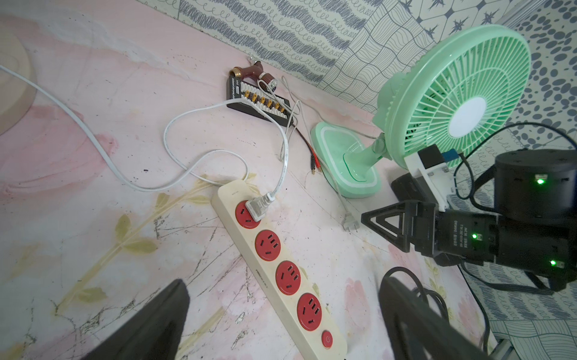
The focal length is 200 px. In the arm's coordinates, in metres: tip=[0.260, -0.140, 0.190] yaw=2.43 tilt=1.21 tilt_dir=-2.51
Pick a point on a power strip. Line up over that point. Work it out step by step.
Power strip: pixel (307, 320)
Going straight down, the gripper lands at: (201, 321)
Gap right in the picture ≈ 0.117 m
Gap up in the picture ≈ 0.004 m
Picture right, in the arm's axes = (cos(yaw), sin(yaw)) = (cos(2.43), sin(2.43)) = (-0.757, 0.653)
Picture up, in the arm's axes = (-sin(yaw), cos(yaw)) = (-0.653, -0.757)
Move = gap right × picture right + gap up × picture up = 0.117 × (-0.757, 0.653) + 0.004 × (-0.653, -0.757) = (-0.091, 0.073) m
Target = tip + move = (0.260, -0.140) + (-0.091, 0.073) = (0.169, -0.067) m
Distance to move = √((-0.091)² + 0.073²) = 0.117 m
Already lined up (within 0.02 m)? 0.117 ≥ 0.02, so no
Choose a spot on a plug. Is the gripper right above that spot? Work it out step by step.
Plug: pixel (257, 205)
Going straight down, the gripper lands at: (201, 321)
Gap right in the picture ≈ 0.028 m
Gap up in the picture ≈ 0.111 m
Picture right, in the arm's axes = (cos(yaw), sin(yaw)) = (cos(2.43), sin(2.43)) = (-0.757, 0.653)
Picture up, in the arm's axes = (-sin(yaw), cos(yaw)) = (-0.653, -0.757)
Move = gap right × picture right + gap up × picture up = 0.028 × (-0.757, 0.653) + 0.111 × (-0.653, -0.757) = (-0.094, -0.066) m
Target = tip + move = (0.260, -0.140) + (-0.094, -0.066) = (0.166, -0.206) m
Distance to move = √((-0.094)² + (-0.066)²) = 0.115 m
Lined up (within 0.02 m)? 0.115 ≥ 0.02, so no
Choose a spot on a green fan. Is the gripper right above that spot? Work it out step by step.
Green fan: pixel (445, 104)
Going straight down, the gripper lands at: (201, 321)
Gap right in the picture ≈ 0.225 m
Gap up in the picture ≈ 0.231 m
Picture right, in the arm's axes = (cos(yaw), sin(yaw)) = (cos(2.43), sin(2.43)) = (-0.757, 0.653)
Picture up, in the arm's axes = (-sin(yaw), cos(yaw)) = (-0.653, -0.757)
Move = gap right × picture right + gap up × picture up = 0.225 × (-0.757, 0.653) + 0.231 × (-0.653, -0.757) = (-0.321, -0.028) m
Target = tip + move = (0.260, -0.140) + (-0.321, -0.028) = (-0.061, -0.168) m
Distance to move = √((-0.321)² + (-0.028)²) = 0.322 m
Lined up (within 0.02 m)? 0.322 ≥ 0.02, so no
